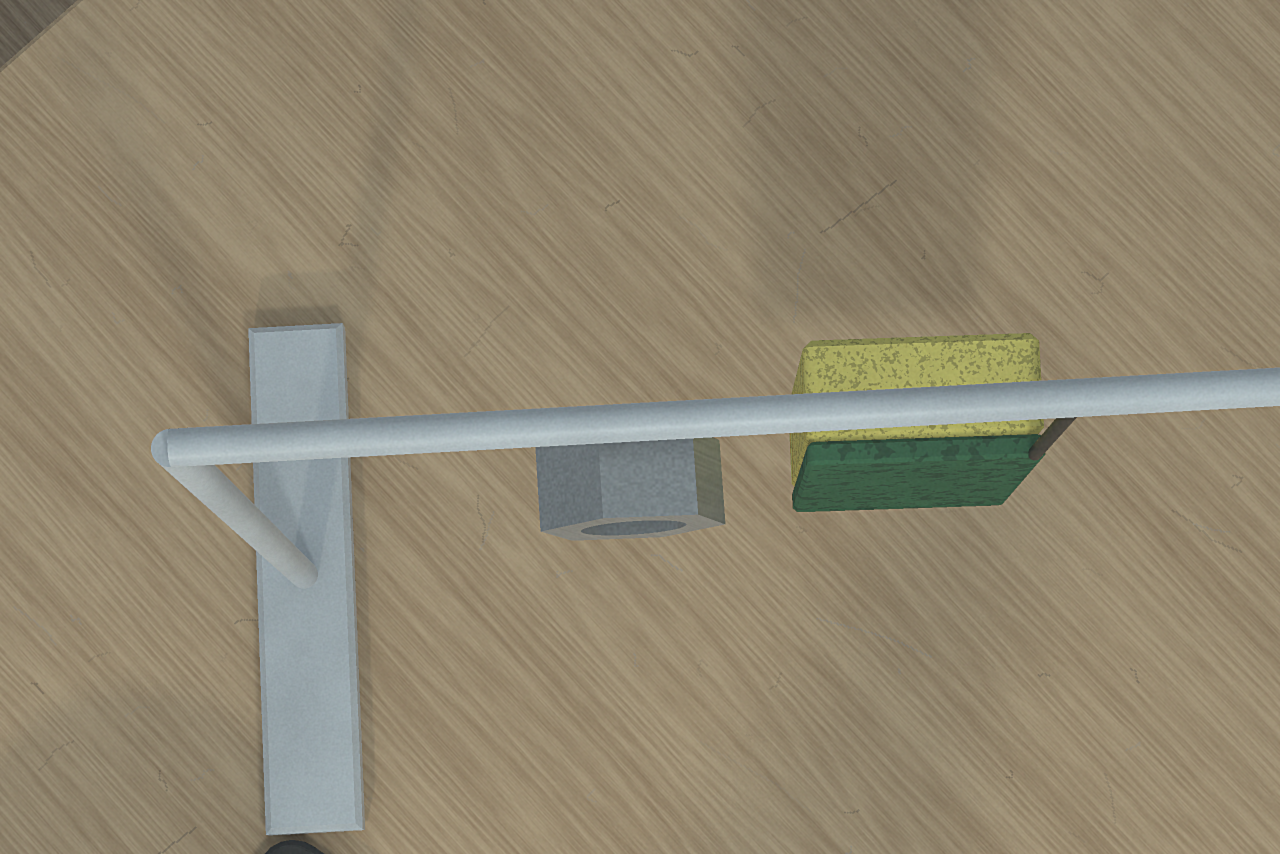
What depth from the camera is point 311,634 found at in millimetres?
898

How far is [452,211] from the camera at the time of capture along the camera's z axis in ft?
3.057

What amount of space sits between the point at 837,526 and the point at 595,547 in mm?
77

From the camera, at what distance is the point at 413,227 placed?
3.054 ft

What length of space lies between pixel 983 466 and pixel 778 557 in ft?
0.589

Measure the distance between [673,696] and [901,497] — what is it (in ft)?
0.467

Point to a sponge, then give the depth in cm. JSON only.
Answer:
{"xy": [913, 451], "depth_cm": 72.9}

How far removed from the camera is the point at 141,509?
36.07 inches

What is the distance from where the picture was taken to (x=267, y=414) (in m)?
0.909

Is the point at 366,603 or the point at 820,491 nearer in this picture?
the point at 820,491

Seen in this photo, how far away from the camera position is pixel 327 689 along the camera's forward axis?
2.936ft

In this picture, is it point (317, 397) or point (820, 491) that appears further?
point (317, 397)

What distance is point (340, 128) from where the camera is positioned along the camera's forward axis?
3.072ft

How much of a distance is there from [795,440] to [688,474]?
0.134 metres

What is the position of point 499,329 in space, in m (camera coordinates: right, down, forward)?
(-0.045, -0.031, 0.925)

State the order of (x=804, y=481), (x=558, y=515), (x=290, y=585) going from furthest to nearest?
(x=290, y=585) → (x=804, y=481) → (x=558, y=515)

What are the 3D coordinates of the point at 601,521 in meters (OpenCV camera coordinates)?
(-0.009, 0.022, 0.658)

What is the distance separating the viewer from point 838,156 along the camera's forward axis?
0.935 m
